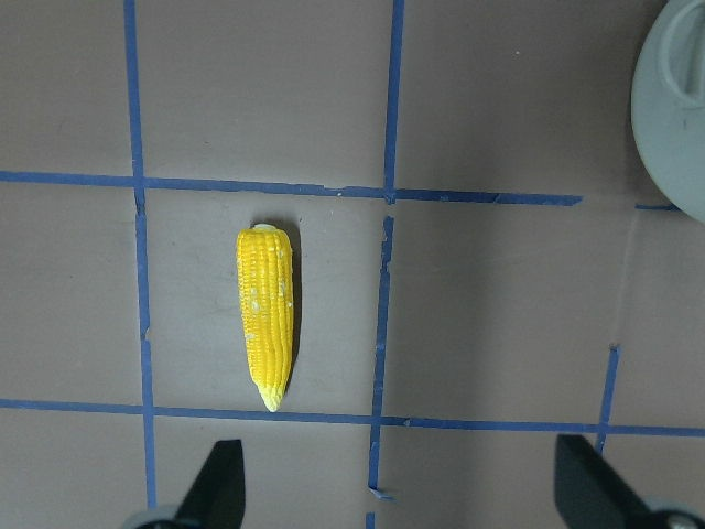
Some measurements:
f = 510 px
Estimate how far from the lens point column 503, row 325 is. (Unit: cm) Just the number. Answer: 52
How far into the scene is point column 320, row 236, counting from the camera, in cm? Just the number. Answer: 50
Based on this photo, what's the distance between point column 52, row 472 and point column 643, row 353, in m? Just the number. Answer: 0.65
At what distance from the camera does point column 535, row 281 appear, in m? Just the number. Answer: 0.51
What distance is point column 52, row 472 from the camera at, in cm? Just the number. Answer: 56
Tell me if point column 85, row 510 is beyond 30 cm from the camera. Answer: yes
